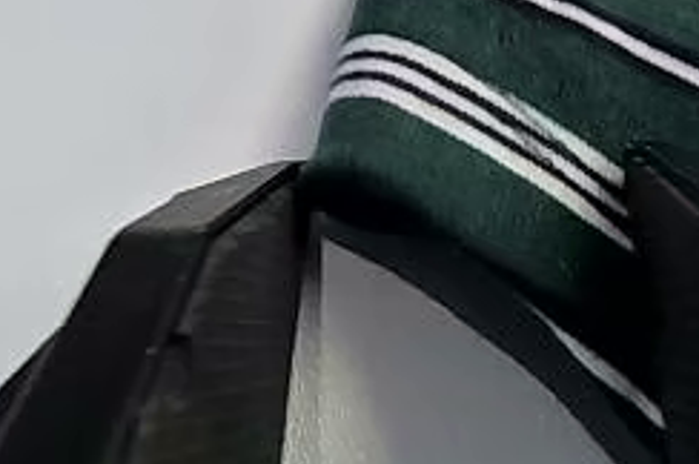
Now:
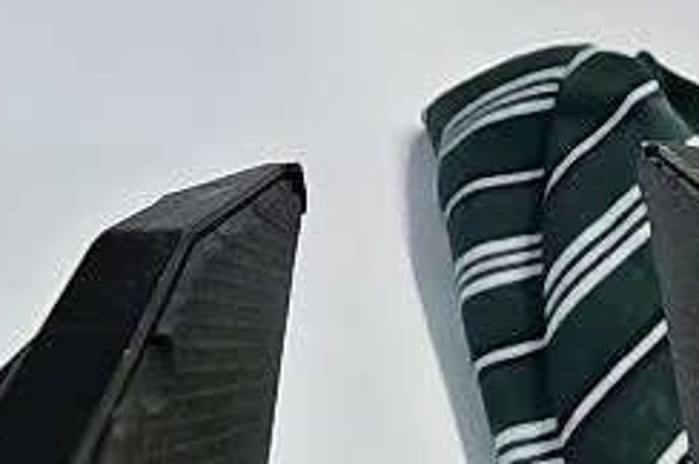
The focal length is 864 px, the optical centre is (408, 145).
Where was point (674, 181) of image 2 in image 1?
on the gripper
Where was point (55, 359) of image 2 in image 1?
on the gripper
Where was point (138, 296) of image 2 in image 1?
on the gripper
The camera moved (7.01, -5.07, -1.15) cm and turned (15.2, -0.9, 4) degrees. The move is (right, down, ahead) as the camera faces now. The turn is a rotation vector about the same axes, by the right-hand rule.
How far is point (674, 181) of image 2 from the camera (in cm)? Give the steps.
Same point in image 1: it moves with the camera, so can't triangulate
Estimated depth ≈ 8.8 cm
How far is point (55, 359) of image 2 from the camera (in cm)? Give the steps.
Same point in image 1: it moves with the camera, so can't triangulate
Estimated depth ≈ 6.2 cm
